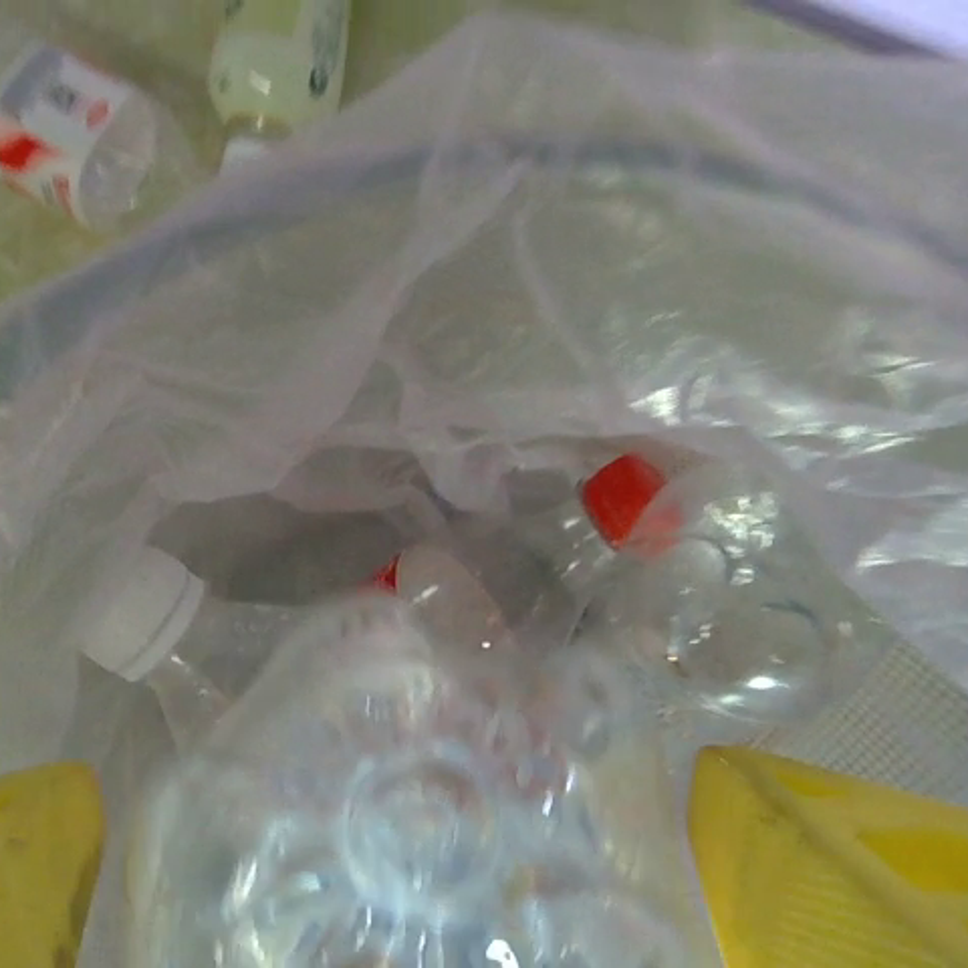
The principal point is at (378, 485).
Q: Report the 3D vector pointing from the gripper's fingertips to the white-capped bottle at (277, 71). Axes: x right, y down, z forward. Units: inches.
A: (-1.9, -9.0, 10.5)
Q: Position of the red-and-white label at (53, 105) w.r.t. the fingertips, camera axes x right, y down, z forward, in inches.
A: (-5.7, -8.0, 9.8)
